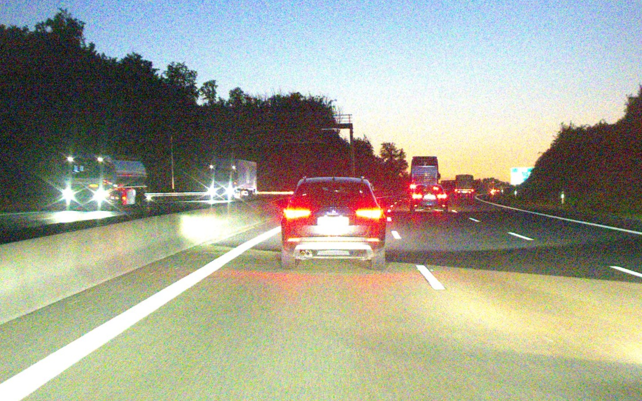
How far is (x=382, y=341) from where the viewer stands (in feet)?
47.8

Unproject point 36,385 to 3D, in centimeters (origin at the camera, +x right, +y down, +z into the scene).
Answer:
(-211, 136, 1121)

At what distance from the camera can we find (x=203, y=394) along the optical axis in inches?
427

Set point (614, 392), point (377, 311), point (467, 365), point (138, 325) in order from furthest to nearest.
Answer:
point (377, 311) > point (138, 325) > point (467, 365) > point (614, 392)

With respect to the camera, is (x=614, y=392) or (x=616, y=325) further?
(x=616, y=325)

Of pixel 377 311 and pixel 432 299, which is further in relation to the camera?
pixel 432 299

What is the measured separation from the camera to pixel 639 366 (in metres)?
12.7

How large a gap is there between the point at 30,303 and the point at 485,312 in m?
5.27

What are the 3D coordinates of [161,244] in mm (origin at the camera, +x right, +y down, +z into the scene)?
(-2957, 800, 28036)

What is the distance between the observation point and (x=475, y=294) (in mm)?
20708

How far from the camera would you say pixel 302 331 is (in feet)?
50.3

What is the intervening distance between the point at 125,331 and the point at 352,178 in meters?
9.72

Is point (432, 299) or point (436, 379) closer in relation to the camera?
point (436, 379)

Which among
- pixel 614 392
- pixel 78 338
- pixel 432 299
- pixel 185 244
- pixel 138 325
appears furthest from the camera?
pixel 185 244

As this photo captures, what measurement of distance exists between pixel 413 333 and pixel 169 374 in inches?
163

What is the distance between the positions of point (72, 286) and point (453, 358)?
7.11 metres

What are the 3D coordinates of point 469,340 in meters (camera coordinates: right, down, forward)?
(1.45, 1.35, 14.78)

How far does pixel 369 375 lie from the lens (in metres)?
12.1

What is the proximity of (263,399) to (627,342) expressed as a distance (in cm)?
526

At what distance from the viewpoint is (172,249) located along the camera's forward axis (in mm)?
28970

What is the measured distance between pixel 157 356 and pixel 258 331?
2373mm

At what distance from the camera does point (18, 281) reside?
1655 cm

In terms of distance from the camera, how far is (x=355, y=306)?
60.8 feet
